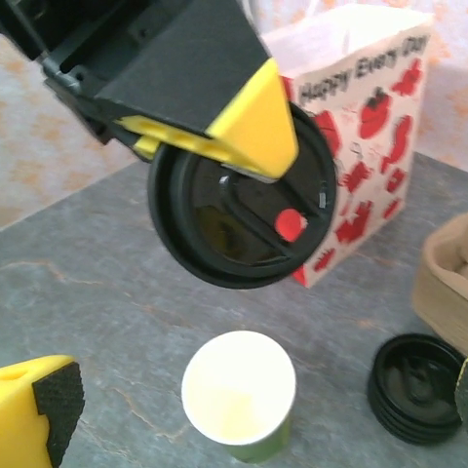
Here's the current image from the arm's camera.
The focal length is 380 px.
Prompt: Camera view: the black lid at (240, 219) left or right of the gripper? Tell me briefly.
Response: Left, that's it.

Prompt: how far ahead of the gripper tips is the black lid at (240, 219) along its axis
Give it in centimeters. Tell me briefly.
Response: Around 8.0 centimetres to go.

